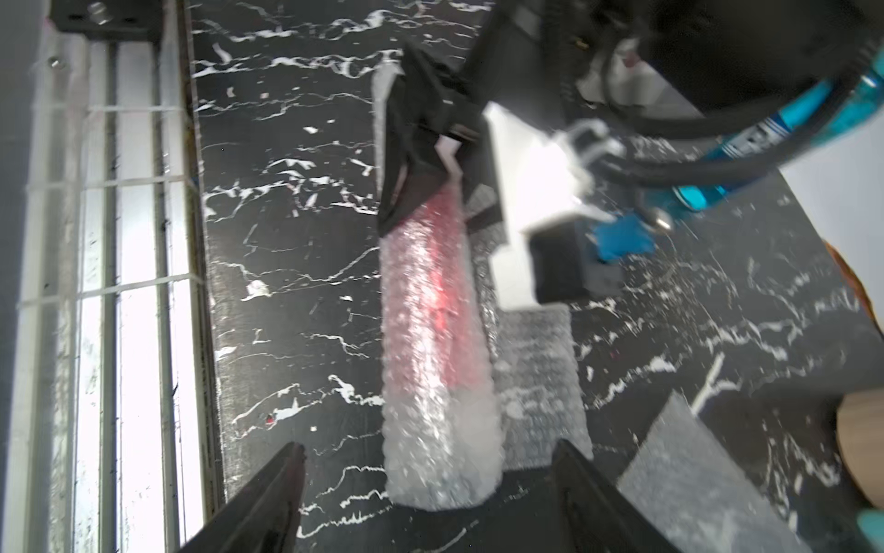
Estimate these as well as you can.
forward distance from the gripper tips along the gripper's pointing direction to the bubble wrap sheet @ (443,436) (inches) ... 2.0
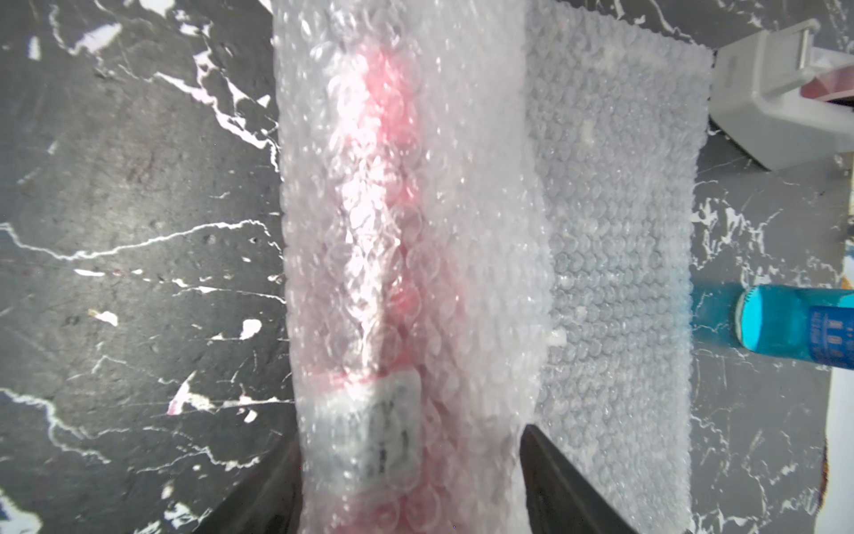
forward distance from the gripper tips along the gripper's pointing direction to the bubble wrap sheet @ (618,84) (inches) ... 5.8
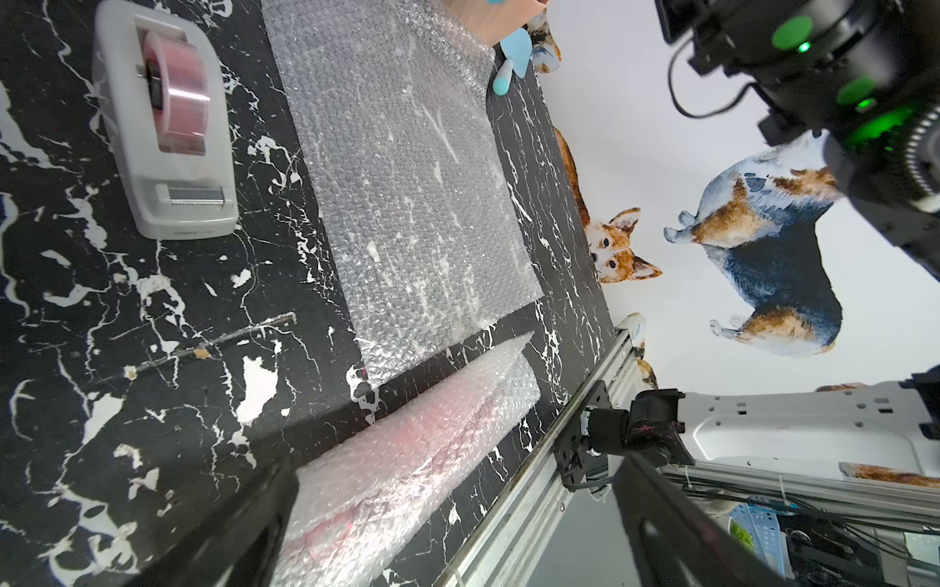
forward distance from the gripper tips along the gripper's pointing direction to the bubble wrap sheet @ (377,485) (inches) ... 3.0
